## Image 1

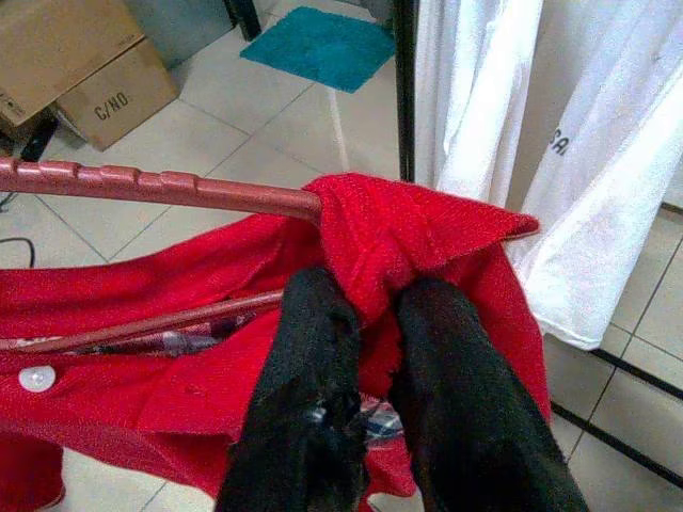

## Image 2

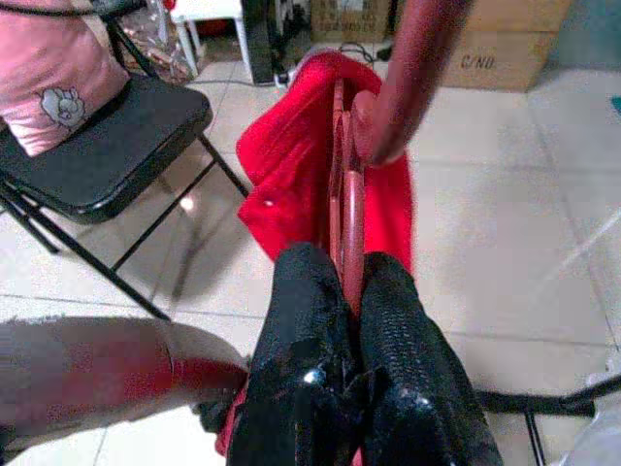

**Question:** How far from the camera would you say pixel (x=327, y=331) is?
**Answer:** 6.3 cm

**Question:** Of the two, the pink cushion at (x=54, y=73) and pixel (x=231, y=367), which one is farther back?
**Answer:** The pink cushion at (x=54, y=73)

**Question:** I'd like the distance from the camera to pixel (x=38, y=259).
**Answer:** 110.8 cm

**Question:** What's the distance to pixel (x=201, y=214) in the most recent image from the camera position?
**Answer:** 112.3 cm

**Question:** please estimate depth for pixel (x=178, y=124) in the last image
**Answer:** 80.5 cm

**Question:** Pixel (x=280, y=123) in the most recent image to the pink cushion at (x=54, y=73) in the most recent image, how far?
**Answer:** 78.8 cm

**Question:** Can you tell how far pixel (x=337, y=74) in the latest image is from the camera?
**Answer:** 13.9 cm

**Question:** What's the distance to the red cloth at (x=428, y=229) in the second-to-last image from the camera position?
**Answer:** 8.0 cm

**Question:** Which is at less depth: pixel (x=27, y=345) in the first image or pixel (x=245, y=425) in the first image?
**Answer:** Pixel (x=245, y=425) in the first image

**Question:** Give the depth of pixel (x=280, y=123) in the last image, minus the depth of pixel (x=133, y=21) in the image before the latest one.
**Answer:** -98.2 cm

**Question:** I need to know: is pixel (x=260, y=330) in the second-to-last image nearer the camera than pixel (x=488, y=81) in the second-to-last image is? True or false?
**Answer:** True

